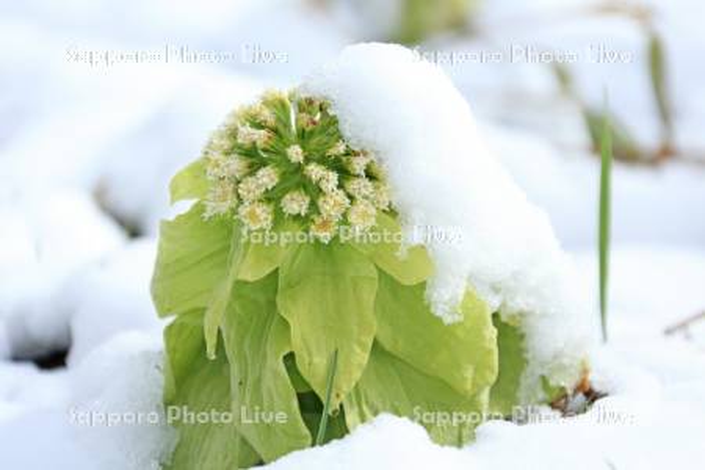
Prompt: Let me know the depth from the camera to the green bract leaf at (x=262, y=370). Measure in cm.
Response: 54.2 cm

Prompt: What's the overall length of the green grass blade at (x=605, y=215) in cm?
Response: 8.7 cm

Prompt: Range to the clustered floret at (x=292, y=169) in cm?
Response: 53.7 cm

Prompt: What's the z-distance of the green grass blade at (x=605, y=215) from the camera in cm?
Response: 64.3 cm

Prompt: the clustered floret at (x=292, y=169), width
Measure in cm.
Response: 5.7 cm

